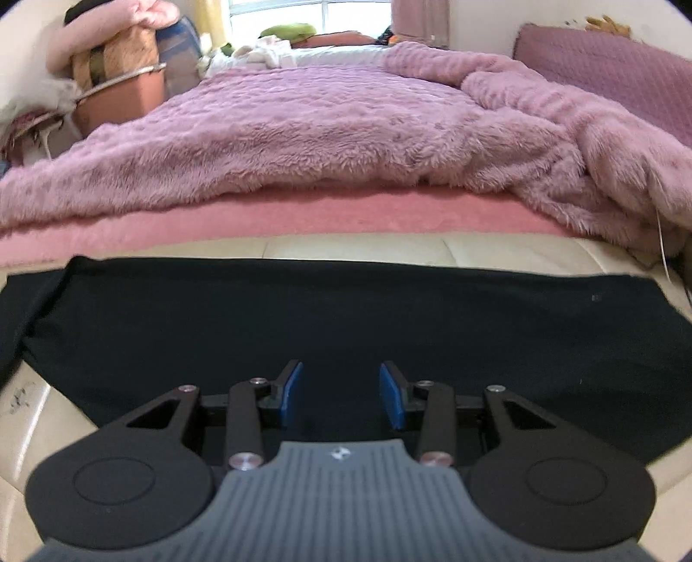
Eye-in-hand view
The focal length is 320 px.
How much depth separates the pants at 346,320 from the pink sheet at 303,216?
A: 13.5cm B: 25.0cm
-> A
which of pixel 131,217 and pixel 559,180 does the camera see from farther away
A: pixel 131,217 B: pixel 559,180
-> A
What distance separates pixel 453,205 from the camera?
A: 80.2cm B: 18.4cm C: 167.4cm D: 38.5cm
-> D
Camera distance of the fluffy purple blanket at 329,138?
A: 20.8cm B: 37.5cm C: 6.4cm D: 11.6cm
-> B
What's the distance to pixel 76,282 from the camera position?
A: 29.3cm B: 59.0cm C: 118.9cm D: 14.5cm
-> A
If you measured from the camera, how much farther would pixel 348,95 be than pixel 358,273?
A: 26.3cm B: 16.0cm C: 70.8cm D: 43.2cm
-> D
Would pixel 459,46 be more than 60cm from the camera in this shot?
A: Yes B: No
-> A
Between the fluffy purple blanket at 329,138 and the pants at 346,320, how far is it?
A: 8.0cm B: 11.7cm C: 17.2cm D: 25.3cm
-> D
